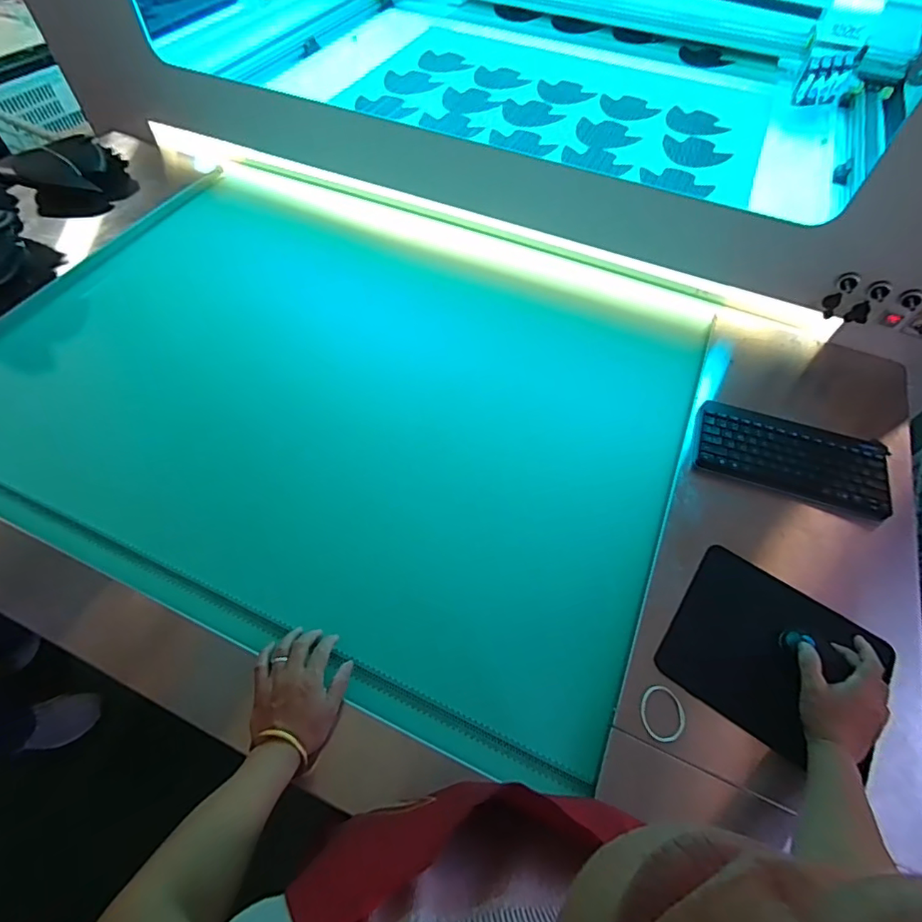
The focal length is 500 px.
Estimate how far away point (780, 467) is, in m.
0.786
